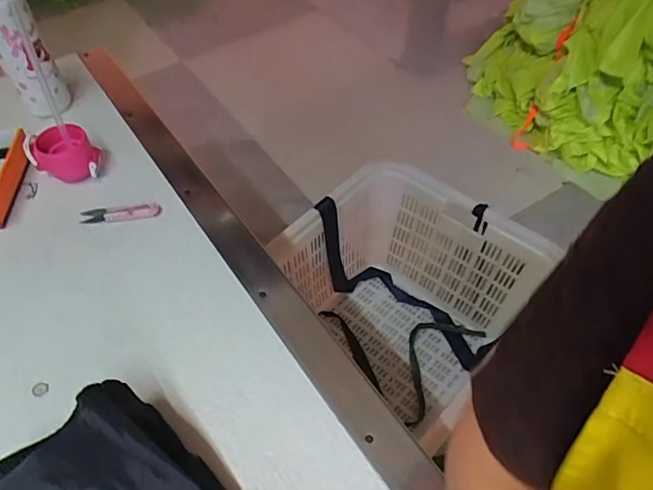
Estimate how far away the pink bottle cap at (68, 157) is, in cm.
63.7
